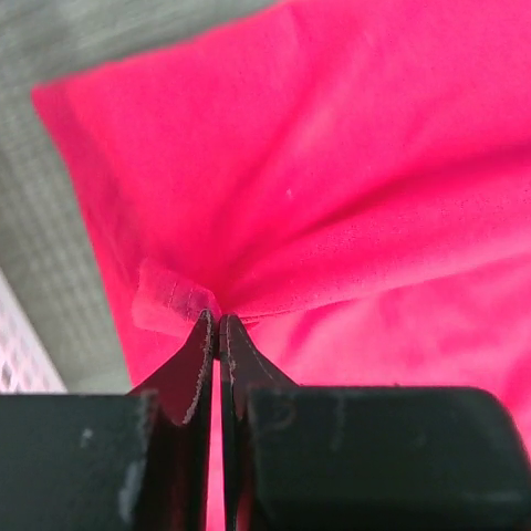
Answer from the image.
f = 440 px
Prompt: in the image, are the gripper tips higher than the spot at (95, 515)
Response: Yes.

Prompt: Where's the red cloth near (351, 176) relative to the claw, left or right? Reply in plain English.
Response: Measured against the claw, the red cloth near (351, 176) lies right.

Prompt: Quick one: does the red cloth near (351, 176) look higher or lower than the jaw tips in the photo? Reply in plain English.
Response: The red cloth near (351, 176) is higher in the photo.

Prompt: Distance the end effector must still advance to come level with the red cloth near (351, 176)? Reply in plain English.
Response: Looking down the gripper's axis, the fingertips are behind the red cloth near (351, 176) by 65 millimetres.

